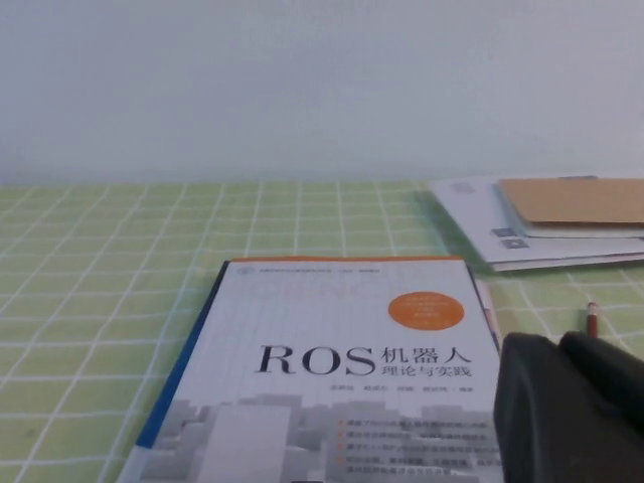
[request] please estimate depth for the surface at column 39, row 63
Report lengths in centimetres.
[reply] 72
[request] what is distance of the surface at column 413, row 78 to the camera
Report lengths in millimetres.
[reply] 719
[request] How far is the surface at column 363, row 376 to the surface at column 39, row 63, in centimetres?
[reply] 58
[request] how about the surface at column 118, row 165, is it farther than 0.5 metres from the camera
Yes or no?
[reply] yes
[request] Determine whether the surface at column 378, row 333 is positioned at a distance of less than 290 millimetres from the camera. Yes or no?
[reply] no
